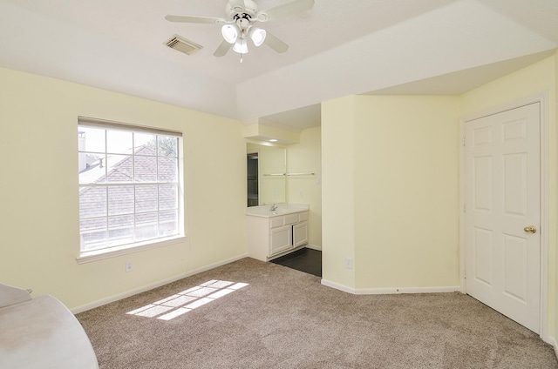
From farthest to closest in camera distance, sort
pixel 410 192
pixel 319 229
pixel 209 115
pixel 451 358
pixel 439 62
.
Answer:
pixel 319 229
pixel 209 115
pixel 410 192
pixel 439 62
pixel 451 358

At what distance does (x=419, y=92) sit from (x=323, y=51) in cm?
120

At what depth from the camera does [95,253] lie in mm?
2521

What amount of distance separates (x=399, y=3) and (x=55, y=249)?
374 cm

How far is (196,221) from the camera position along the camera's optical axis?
11.3 ft

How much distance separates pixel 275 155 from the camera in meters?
4.83

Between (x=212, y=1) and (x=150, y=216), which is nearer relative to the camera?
(x=212, y=1)

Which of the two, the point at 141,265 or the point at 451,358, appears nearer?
the point at 451,358

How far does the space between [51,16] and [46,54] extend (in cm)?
37

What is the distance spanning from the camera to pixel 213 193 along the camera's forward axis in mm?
3668

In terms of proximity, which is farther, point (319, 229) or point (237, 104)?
point (319, 229)

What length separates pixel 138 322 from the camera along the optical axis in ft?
7.30

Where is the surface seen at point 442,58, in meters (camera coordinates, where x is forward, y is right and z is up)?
(2.12, 1.48, 1.14)

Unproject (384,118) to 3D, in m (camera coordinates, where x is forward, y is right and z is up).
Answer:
(2.79, 1.25, 0.78)

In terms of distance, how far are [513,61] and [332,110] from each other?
5.36 feet

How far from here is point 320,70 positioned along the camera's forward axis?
8.59 ft

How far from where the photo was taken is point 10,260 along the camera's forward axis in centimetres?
207

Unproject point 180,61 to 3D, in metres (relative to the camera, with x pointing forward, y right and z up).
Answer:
(2.58, -1.09, 1.36)

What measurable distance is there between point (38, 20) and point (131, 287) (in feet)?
8.84

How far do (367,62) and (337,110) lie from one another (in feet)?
2.13

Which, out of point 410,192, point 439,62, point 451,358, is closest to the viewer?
point 451,358

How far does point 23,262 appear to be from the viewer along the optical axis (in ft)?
7.00

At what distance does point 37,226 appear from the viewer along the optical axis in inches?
87.1
